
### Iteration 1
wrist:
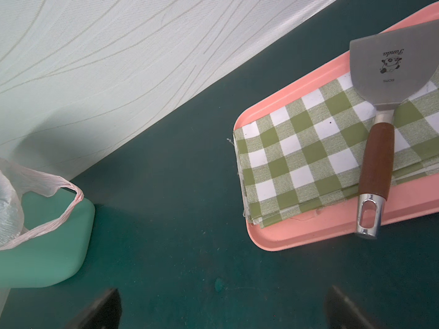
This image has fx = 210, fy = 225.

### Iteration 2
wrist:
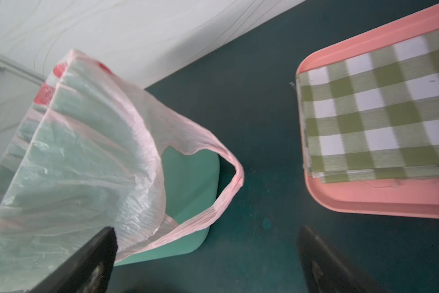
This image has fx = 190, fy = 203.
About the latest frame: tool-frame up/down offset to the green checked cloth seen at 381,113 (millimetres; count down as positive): -8
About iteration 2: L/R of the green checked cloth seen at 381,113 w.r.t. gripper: right

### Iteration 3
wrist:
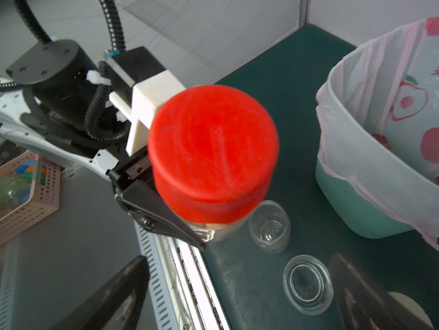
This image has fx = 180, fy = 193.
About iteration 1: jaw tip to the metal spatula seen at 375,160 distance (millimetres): 195
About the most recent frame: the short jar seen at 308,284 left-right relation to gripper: right
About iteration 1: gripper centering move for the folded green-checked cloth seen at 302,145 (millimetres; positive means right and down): [106, -4]
